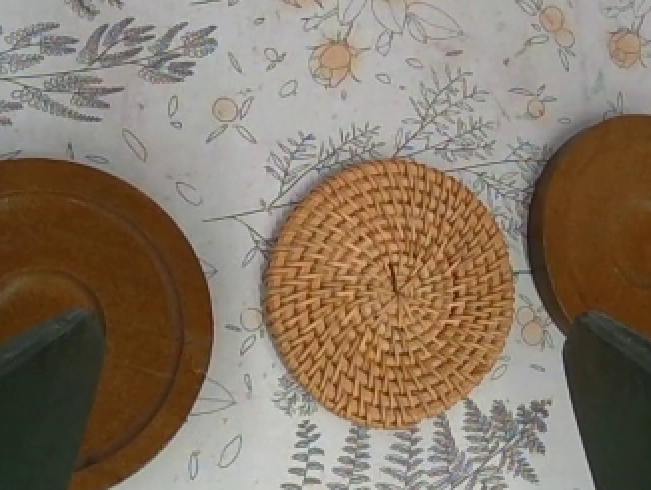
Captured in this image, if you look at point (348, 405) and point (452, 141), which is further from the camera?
point (452, 141)

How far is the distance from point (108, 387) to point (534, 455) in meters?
0.165

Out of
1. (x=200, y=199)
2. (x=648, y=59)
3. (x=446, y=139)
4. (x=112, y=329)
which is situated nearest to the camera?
(x=112, y=329)

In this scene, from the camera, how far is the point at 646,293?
0.321 meters

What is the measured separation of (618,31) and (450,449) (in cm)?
19.7

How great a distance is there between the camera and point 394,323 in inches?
11.31

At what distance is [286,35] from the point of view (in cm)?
29.2

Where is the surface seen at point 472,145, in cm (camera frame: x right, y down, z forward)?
(5.9, -4.0, 31.1)

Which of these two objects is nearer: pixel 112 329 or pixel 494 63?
pixel 112 329

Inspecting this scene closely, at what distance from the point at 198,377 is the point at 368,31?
147 mm

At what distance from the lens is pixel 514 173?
1.037ft

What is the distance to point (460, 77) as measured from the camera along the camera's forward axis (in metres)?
0.313

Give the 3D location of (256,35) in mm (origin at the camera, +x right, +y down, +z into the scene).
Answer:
(-25, -78, 288)

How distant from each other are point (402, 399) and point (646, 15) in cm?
20.9

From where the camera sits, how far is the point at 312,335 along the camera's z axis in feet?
0.909

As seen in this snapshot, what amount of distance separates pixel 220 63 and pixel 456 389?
0.149 meters

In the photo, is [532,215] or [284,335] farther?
[532,215]

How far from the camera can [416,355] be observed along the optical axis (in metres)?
0.289

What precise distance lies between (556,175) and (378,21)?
0.094 m

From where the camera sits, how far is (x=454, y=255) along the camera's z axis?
29.6cm

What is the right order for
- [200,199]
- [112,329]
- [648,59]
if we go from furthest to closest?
[648,59], [200,199], [112,329]

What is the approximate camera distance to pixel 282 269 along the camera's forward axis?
0.903 ft

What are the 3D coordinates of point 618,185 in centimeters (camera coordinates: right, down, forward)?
(12.3, -2.5, 32.2)
